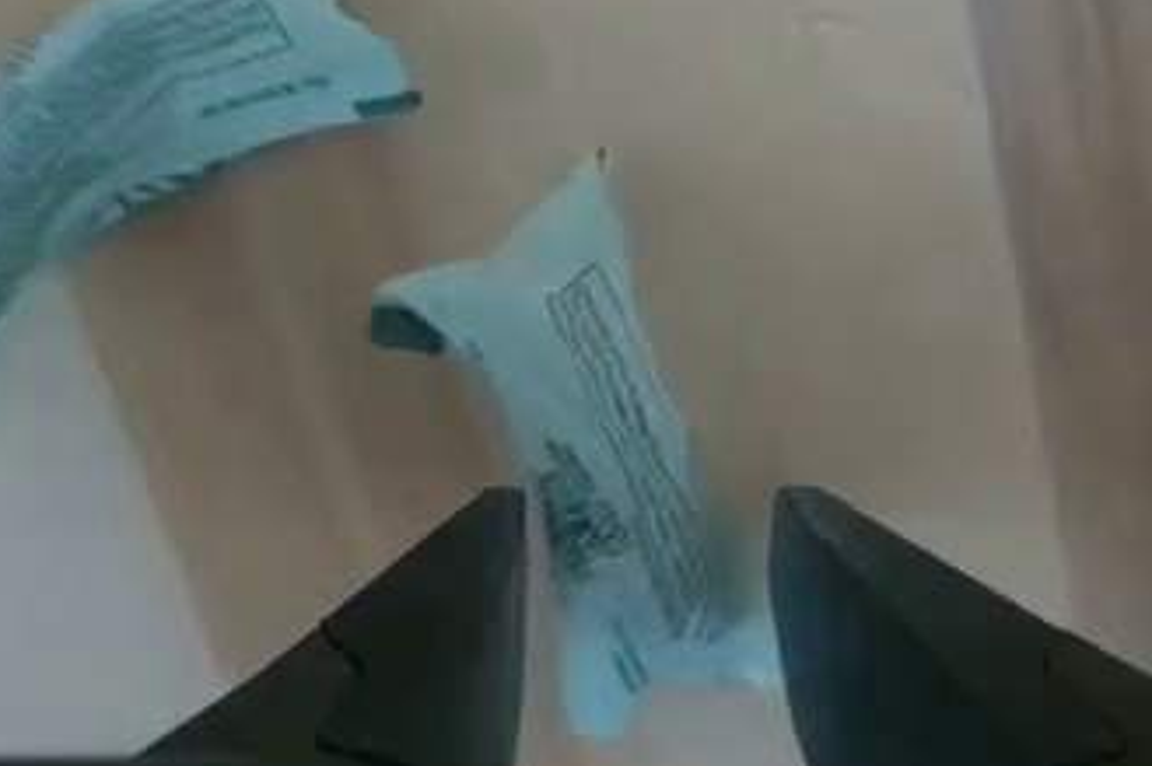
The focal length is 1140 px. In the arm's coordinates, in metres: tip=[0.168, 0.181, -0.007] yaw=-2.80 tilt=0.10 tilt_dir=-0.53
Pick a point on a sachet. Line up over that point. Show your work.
Sachet: pixel (607, 414)
Where the gripper would land: (650, 523)
Offset right in the picture ≈ -0.005 m
Offset up in the picture ≈ 0.011 m
Picture right, in the arm's axes = (cos(yaw), sin(yaw)) = (cos(-2.80), sin(-2.80)) = (-0.942, -0.335)
Picture up, in the arm's axes = (-sin(yaw), cos(yaw)) = (0.335, -0.942)
Move = offset right · picture right + offset up · picture up = -0.005 · (-0.942, -0.335) + 0.011 · (0.335, -0.942) = (0.008, -0.009) m
Target = tip + move = (0.168, 0.181) + (0.008, -0.009) = (0.176, 0.172) m
Length of the move = √(0.008² + (-0.009)²) = 0.012 m
Lined up already (within 0.02 m)? 0.012 < 0.02, so yes
